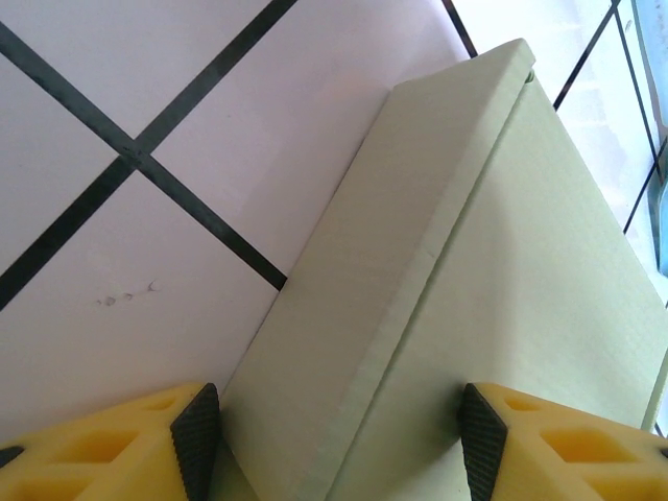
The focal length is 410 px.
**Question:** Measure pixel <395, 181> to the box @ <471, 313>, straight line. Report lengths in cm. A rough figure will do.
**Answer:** 3 centimeters

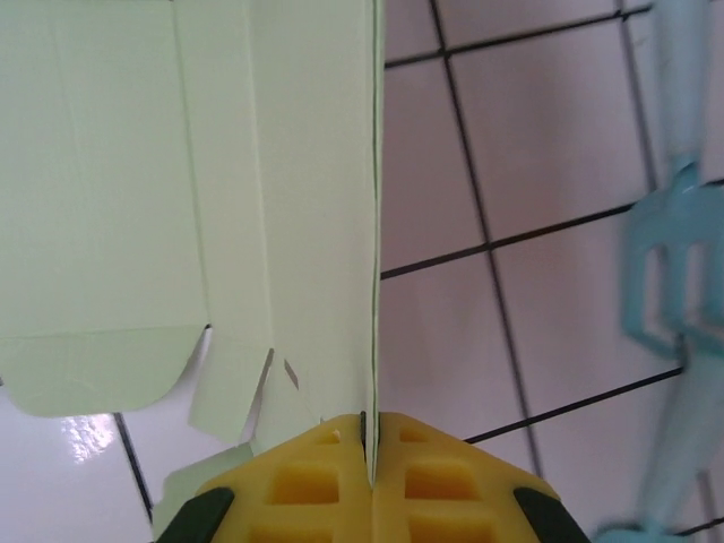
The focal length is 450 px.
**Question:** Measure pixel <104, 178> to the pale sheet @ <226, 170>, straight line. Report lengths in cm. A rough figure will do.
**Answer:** 5 centimeters

